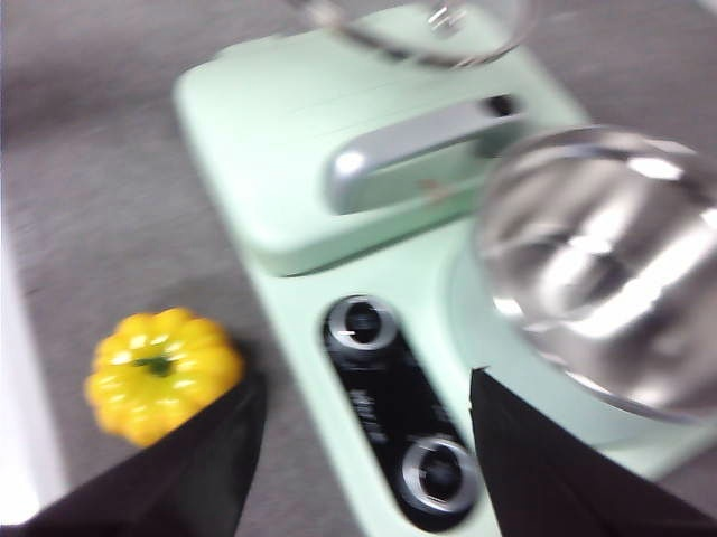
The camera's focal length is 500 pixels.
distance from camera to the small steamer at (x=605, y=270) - 11.5 inches
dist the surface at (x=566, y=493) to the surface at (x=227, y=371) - 9.9 inches
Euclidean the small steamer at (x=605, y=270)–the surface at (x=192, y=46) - 16.4 inches
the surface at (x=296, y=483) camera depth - 12.2 inches
